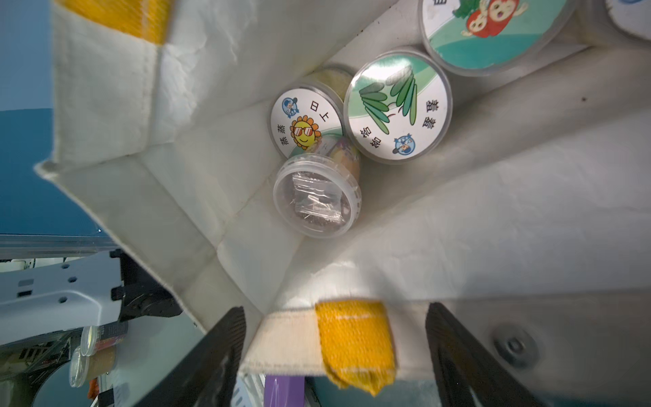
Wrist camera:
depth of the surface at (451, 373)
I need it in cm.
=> Around 8.1 cm
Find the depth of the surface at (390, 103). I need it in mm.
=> Around 152 mm
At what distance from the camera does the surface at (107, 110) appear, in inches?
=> Around 3.7 in
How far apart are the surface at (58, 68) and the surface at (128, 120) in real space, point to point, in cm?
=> Around 2.6 cm
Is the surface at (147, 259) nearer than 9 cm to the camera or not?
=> No
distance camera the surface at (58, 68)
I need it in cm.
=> Around 7.6 cm
